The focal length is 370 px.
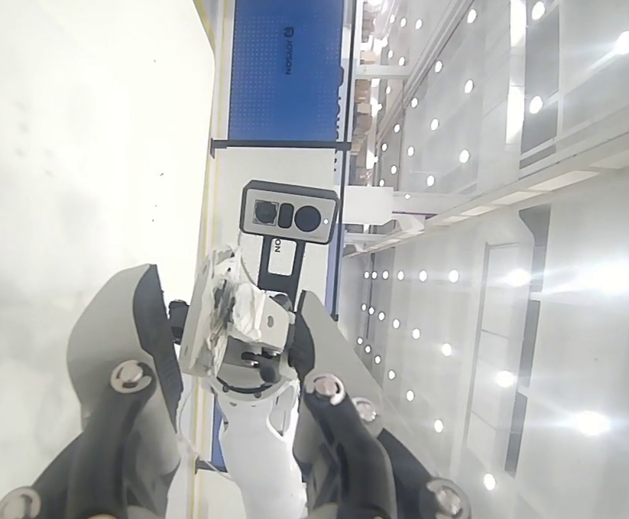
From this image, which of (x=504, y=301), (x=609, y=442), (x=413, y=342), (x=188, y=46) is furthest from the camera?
(x=413, y=342)

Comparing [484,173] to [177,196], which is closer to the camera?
[177,196]

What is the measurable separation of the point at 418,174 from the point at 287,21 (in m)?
3.757

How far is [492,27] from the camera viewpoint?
5062mm

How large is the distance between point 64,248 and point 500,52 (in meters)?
5.838

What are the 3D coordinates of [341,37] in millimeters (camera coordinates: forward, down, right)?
(3108, -1733, 197)

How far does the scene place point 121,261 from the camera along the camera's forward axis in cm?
37.8

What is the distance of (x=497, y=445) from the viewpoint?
16.352 feet

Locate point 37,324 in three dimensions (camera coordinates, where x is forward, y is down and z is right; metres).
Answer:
(0.244, 0.048, -0.212)

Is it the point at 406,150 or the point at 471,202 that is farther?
the point at 406,150

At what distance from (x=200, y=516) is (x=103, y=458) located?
3.673 metres

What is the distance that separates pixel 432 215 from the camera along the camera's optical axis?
6153 mm

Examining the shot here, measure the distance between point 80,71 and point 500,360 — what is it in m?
5.693

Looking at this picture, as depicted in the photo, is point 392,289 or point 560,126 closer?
point 560,126

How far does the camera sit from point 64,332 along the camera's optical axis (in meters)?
0.279

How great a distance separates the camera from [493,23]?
16.549ft

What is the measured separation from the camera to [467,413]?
546.1cm

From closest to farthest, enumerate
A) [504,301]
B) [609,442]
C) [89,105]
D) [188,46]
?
[89,105] < [188,46] < [609,442] < [504,301]

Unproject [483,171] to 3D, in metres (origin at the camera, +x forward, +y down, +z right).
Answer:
(5.254, -1.109, 2.143)

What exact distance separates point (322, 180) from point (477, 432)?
4.371 m

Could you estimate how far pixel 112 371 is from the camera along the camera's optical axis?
8.0 centimetres

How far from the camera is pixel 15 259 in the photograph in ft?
0.718

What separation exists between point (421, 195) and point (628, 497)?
4.272m
